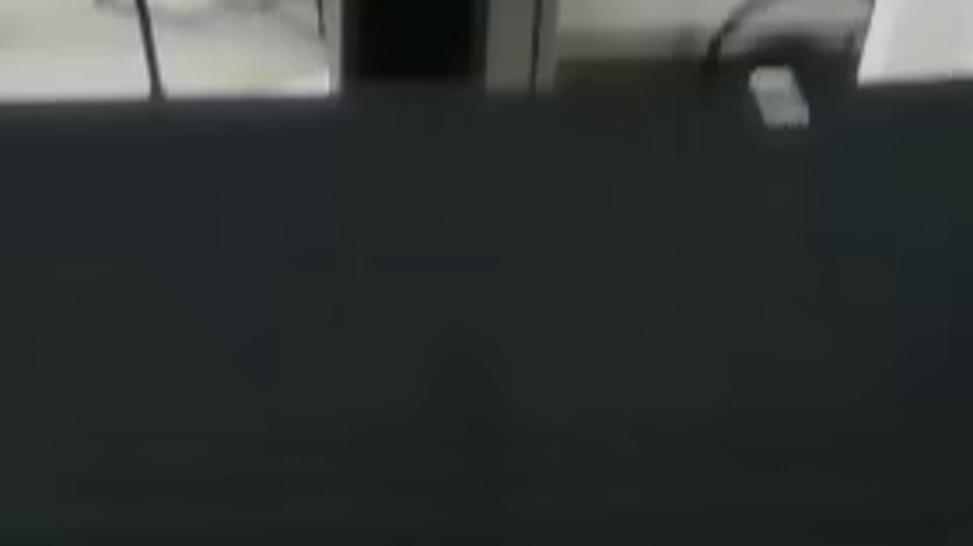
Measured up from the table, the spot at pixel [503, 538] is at 0.0 cm.
